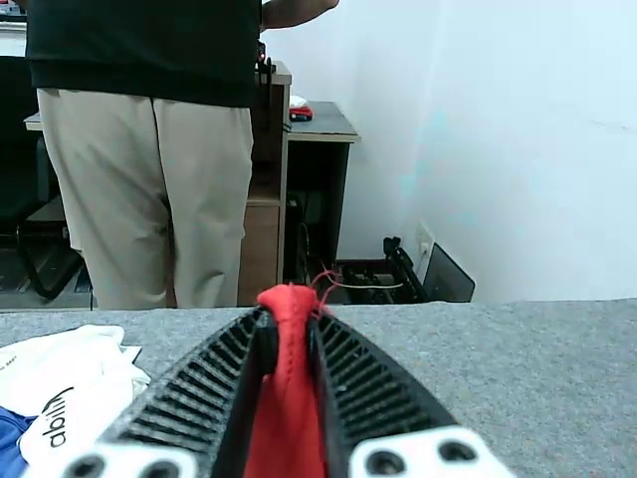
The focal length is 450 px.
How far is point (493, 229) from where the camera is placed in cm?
118.2

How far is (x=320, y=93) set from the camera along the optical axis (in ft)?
5.265

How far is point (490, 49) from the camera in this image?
114.7 cm

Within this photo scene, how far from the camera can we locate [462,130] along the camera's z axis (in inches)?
50.68

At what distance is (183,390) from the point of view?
9.2cm

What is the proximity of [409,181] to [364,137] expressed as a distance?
22.9cm

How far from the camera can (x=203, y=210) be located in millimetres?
892

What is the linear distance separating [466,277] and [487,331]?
28.89 inches

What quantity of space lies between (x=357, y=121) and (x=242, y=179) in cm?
81.4

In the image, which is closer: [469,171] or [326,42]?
[469,171]

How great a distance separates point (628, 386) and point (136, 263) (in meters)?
0.847

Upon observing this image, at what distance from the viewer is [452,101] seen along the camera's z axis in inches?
52.33

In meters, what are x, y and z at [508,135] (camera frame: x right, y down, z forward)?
(0.488, -0.237, 1.102)

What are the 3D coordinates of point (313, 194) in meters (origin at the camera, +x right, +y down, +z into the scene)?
(0.024, -0.147, 1.704)

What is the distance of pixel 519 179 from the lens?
3.515ft

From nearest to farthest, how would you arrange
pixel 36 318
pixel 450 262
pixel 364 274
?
pixel 36 318
pixel 450 262
pixel 364 274
